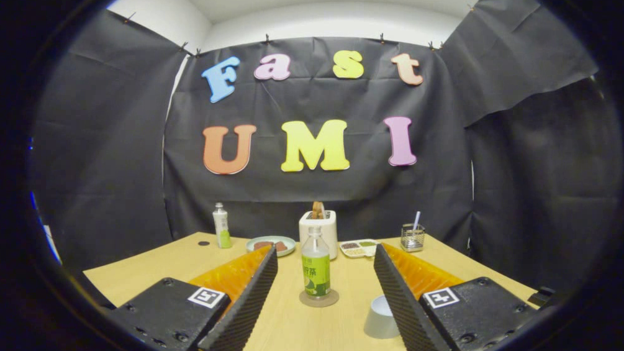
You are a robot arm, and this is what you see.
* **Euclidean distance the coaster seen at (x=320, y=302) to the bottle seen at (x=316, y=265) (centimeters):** 11.8
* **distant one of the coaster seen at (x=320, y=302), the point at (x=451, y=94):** point at (x=451, y=94)
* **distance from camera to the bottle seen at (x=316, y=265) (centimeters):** 37.7
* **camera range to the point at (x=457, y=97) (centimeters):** 89.8
